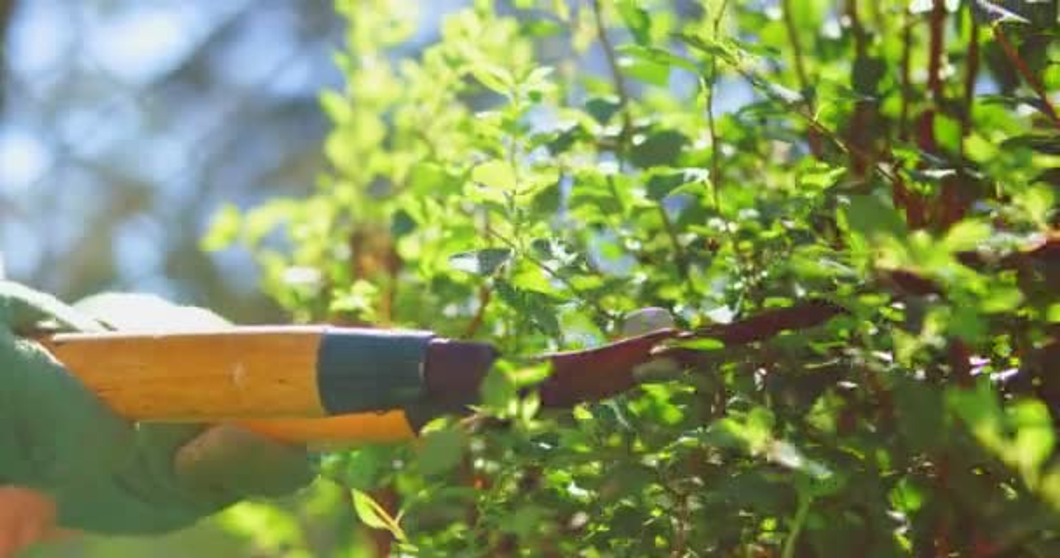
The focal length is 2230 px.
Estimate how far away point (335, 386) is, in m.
0.940
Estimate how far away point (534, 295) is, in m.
1.057
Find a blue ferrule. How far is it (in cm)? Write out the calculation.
Location: (372, 370)
Edges: (318, 377), (426, 361)
Span in pixels = √((426 - 318)² + (377 - 361)²) = 109 px
Actual span ≈ 4.6 cm
Depth = focal length · actual span / span in pixels = 2230 · 4.6 / 109 = 94.1 cm
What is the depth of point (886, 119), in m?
1.310
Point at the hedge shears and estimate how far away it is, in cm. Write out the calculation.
Location: (358, 372)
Edges: (65, 365), (839, 309)
Span in pixels = √((839 - 65)² + (365 - 309)²) = 776 px
Actual span ≈ 32.9 cm
Depth = focal length · actual span / span in pixels = 2230 · 32.9 / 776 = 94.5 cm
